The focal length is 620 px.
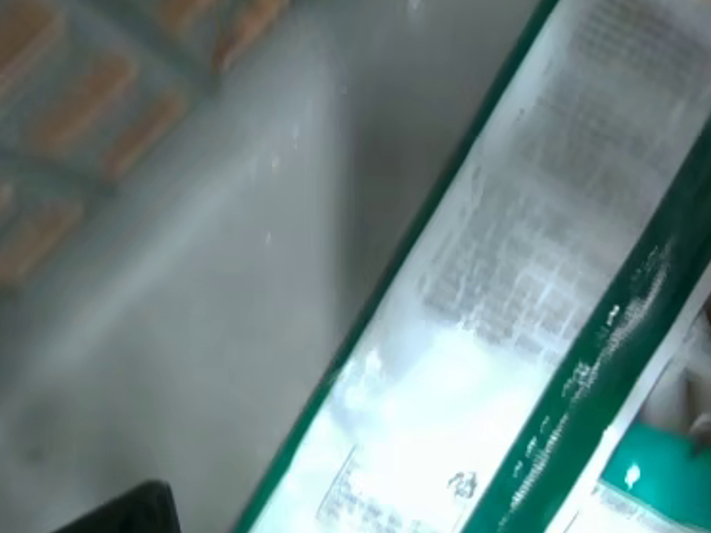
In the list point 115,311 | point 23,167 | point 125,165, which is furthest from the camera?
point 115,311

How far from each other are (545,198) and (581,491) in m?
0.079

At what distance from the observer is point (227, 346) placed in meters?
0.184

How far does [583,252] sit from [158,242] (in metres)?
0.118

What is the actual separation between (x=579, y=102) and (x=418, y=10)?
51 millimetres

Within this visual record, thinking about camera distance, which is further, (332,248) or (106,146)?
(332,248)

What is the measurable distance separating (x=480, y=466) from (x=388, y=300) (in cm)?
5.1

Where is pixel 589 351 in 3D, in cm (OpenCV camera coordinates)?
(6.2, 2.3, 15.7)

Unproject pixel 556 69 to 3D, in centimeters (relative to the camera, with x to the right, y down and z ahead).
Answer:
(5.4, -5.3, 16.3)

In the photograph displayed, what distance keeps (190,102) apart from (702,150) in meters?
0.132

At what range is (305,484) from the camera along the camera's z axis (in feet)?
0.561

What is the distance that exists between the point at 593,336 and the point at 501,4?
0.094 meters

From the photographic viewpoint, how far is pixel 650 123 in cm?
15.6

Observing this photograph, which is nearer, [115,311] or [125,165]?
[125,165]

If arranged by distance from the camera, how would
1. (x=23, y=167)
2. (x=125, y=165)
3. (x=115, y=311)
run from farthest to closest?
(x=115, y=311) > (x=125, y=165) > (x=23, y=167)

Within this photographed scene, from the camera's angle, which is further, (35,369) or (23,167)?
(35,369)

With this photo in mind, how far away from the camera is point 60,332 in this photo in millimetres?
189

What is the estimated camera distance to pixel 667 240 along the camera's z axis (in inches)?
6.05

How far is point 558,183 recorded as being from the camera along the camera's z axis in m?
0.161

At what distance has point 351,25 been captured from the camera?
0.572ft

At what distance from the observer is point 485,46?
0.560ft

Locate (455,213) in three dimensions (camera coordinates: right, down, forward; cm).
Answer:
(2.8, -1.4, 17.0)

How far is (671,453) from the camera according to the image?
0.153 meters
